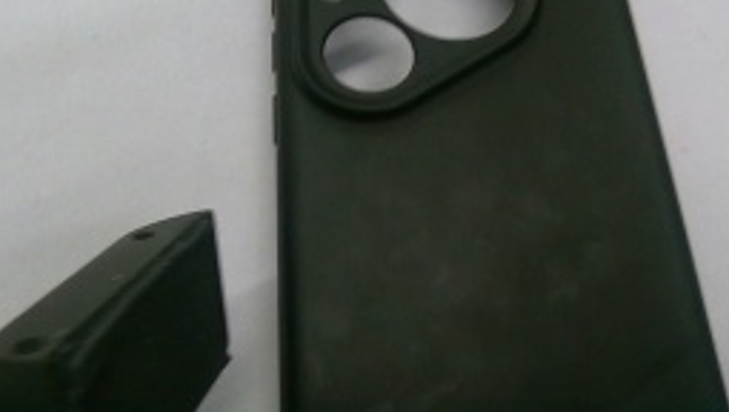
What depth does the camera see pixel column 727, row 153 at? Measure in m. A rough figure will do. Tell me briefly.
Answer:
0.13 m from the camera.
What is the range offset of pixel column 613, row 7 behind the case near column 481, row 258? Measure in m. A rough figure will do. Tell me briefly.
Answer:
Around 0.02 m deeper.
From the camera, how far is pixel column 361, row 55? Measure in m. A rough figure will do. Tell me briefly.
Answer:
Looks like 0.14 m.
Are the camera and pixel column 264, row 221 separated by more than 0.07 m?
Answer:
Yep
